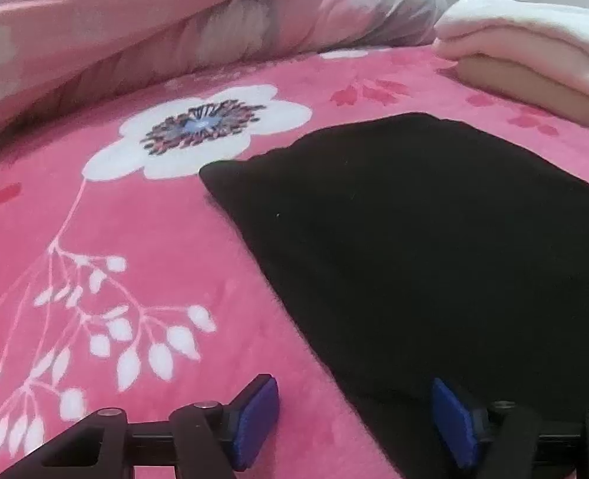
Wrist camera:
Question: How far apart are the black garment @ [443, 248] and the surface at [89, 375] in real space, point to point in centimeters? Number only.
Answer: 18.7

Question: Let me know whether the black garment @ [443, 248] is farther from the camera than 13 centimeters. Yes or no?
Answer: Yes

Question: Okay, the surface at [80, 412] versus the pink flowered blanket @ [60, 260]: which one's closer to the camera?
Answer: surface at [80, 412]

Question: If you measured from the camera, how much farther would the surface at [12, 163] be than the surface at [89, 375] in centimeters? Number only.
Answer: 28.5

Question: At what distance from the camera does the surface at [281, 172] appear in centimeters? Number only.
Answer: 30.1

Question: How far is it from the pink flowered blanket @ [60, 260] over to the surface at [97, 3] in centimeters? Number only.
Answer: 36.2

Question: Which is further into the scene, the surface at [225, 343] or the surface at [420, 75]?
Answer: surface at [420, 75]

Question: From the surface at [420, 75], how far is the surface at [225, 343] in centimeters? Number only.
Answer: 55.1

